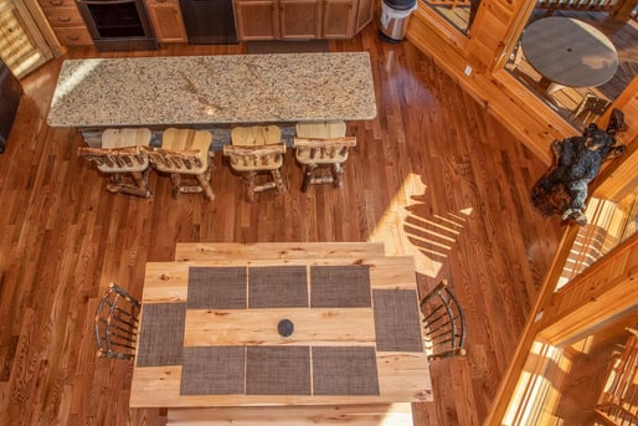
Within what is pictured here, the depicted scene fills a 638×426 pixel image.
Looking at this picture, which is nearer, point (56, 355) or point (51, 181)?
point (56, 355)

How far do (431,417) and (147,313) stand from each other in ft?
7.63

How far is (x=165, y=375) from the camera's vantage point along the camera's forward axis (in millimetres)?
3110

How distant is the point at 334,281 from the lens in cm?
338

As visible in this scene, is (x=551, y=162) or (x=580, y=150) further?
(x=551, y=162)

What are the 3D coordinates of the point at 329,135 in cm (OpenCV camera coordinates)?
(8, -70, 427)

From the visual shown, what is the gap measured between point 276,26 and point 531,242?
11.5 feet

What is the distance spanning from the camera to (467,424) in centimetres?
395

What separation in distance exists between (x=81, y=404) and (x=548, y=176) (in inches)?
166

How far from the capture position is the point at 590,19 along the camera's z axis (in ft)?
19.4

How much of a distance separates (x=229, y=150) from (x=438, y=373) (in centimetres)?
250

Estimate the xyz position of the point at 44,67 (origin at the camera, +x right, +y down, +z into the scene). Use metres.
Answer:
(-3.31, -1.75, 5.34)

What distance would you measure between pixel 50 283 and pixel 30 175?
4.17 ft

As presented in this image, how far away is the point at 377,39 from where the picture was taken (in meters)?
5.73

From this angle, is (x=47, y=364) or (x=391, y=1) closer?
(x=47, y=364)

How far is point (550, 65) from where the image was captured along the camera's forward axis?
408 cm

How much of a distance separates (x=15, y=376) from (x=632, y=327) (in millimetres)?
4406

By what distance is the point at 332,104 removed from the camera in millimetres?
4169

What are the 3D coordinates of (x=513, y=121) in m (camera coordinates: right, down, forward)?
(2.00, -0.98, 5.11)

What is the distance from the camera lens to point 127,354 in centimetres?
324

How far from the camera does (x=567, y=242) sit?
4.38 metres
